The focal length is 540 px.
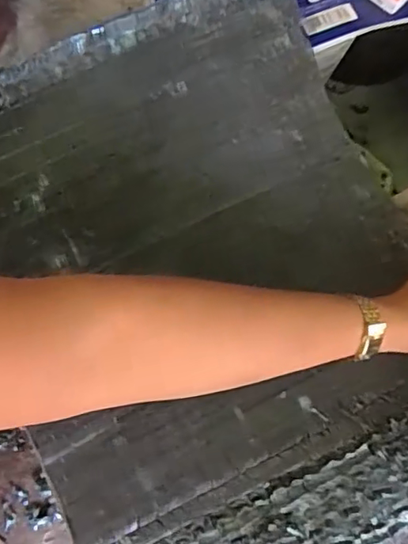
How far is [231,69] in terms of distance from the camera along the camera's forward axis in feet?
1.60

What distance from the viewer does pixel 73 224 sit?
445mm

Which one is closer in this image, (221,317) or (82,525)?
(221,317)

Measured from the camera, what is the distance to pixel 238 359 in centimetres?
35.2

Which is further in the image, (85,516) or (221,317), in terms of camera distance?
(85,516)

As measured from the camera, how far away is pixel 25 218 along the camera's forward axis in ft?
1.43

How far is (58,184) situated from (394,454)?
34.0 centimetres

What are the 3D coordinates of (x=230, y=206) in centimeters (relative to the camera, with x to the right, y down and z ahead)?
(2.1, -5.8, 47.9)

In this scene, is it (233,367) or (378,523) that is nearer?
(233,367)

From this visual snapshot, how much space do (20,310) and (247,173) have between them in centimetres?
27.4

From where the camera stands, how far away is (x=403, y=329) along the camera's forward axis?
409 millimetres

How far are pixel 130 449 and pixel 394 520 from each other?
0.658ft

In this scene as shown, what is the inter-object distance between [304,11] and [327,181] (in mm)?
204

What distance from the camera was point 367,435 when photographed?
42.9 centimetres

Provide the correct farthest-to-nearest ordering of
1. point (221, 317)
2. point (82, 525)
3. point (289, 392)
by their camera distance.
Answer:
point (289, 392)
point (82, 525)
point (221, 317)

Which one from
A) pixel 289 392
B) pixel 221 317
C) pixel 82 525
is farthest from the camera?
pixel 289 392

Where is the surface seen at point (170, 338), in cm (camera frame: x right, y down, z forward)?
(-2.2, 4.0, 32.4)

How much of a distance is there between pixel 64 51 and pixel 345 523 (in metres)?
0.43

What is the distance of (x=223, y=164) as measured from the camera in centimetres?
48.1

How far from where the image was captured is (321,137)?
0.50m

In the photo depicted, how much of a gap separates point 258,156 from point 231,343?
0.21 meters

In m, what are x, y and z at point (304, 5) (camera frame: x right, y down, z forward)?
(0.101, -0.276, 0.572)

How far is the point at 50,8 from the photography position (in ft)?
2.52
